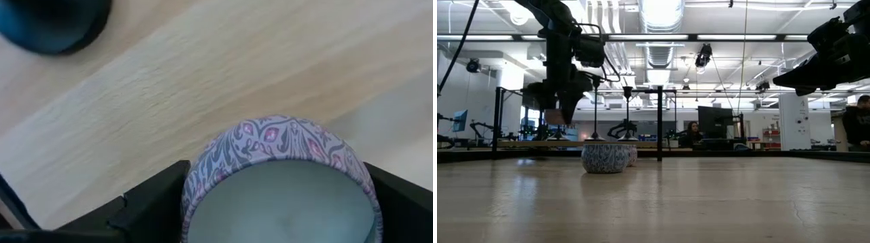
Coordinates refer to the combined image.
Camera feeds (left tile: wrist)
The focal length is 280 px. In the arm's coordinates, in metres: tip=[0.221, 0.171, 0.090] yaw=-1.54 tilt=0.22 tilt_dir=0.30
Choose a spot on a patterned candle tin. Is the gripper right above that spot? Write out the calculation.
Patterned candle tin: at (281, 199)
Going straight down, the gripper lands at: (274, 173)
Gap right in the image ≈ 0.001 m
Gap up in the image ≈ 0.003 m
Image right, in the arm's axes = (cos(yaw), sin(yaw)) = (cos(-1.54), sin(-1.54)) = (0.031, -1.000)
Image up, in the arm's axes = (-sin(yaw), cos(yaw)) = (1.000, 0.031)
Move = gap right × image right + gap up × image up = 0.001 × (0.031, -1.000) + 0.003 × (1.000, 0.031) = (0.003, -0.001) m
New position = tip + move = (0.221, 0.171) + (0.003, -0.001) = (0.224, 0.170) m
Distance to move = √(0.003² + (-0.001)²) = 0.003 m
Lined up (within 0.02 m)? 0.003 < 0.02, so yes
